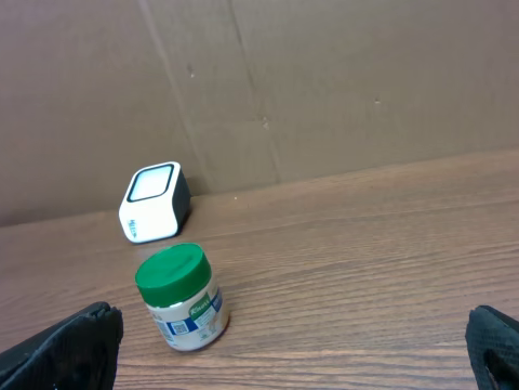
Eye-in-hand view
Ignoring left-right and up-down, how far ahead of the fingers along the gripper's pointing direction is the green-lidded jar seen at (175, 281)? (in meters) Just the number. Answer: 0.171
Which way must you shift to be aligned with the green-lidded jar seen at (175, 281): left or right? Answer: left
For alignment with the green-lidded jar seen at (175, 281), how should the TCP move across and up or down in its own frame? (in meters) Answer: left 0.109, down 0.123
